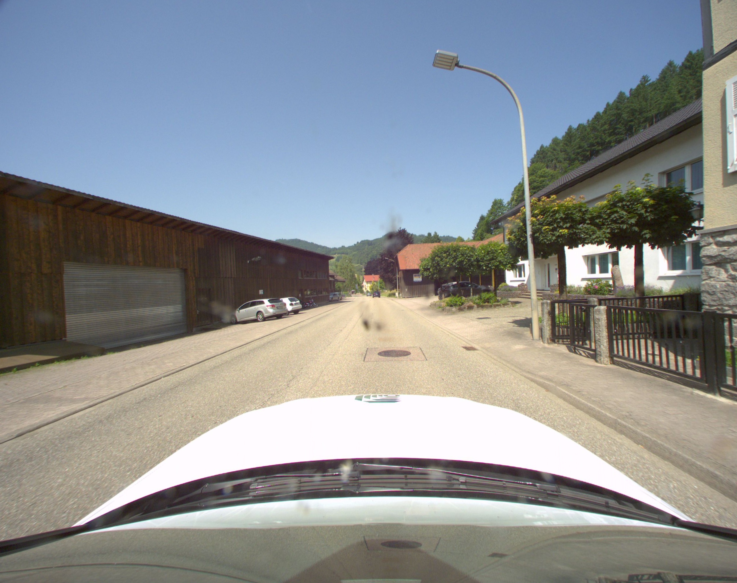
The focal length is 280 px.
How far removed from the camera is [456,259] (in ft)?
49.0

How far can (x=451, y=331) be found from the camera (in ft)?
32.2

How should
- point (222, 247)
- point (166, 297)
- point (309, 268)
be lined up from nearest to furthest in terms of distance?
point (166, 297) < point (222, 247) < point (309, 268)

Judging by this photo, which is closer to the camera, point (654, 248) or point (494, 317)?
point (654, 248)

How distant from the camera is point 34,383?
234 inches

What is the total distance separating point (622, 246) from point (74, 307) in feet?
71.3

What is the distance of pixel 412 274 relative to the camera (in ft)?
145

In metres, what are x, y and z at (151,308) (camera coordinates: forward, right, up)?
(16.24, -13.05, -1.07)

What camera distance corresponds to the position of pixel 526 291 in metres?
19.8

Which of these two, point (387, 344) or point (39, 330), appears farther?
point (39, 330)

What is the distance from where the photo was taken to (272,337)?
1053cm

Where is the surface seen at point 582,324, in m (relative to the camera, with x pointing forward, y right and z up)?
(5.61, 4.25, -0.69)

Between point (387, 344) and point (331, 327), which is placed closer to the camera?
point (387, 344)

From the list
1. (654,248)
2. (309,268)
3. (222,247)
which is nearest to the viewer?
(654,248)

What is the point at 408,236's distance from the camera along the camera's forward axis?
198 feet

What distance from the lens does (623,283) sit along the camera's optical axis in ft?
41.8

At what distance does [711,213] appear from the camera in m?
4.49

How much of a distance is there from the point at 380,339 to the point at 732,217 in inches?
293

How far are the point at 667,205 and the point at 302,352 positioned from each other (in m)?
9.59

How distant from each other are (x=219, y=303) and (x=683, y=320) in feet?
77.6

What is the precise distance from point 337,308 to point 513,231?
21.8 m

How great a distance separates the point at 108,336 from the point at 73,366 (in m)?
7.16

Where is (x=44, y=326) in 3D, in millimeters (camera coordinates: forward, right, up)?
(11603, -13856, -1506)
